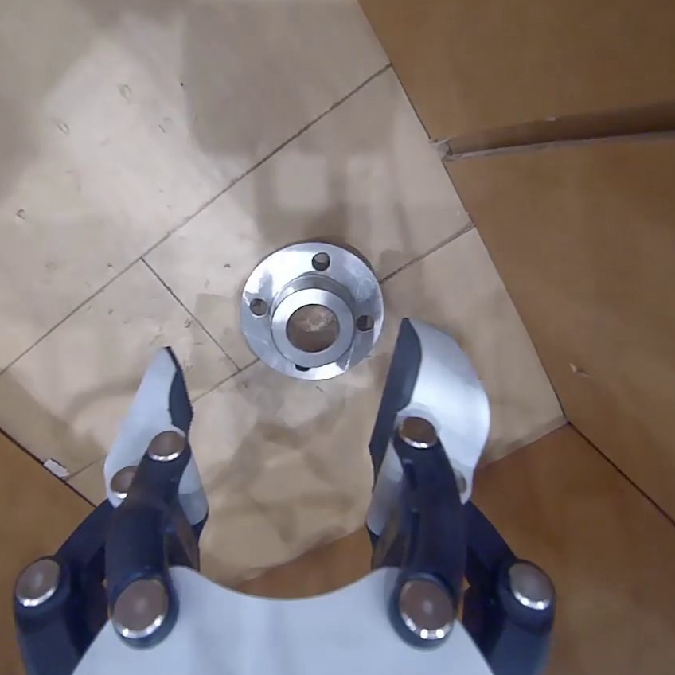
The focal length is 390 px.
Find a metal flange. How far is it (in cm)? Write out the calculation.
Position in the image: (310, 322)
Edge pixels: (241, 311), (383, 311)
Size in the image = 383 - 241 = 142 px
Actual size ≈ 5.5 cm
Depth = focal length · actual size / size in the image = 390 · 5.5 / 142 = 15.1 cm
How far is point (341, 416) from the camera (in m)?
0.18
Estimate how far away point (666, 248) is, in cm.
6.0
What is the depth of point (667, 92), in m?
0.04
